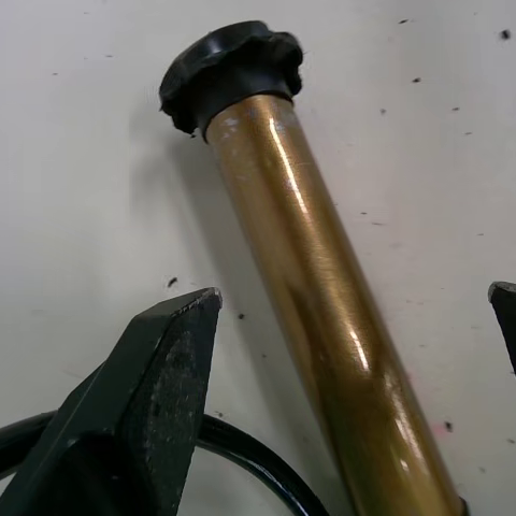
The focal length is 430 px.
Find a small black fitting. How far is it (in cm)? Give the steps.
Location: (241, 61)
Endpoints: (161, 106), (297, 44)
Size in pixels = sqrt((297 - 161)^2 + (106 - 44)^2) = 149 px
Real size ≈ 4.6 cm
Depth = focal length * real size / size in pixels = 430 * 4.6 / 149 = 13.3 cm
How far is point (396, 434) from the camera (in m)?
0.112
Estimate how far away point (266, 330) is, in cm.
13.7
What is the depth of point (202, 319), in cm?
9.1
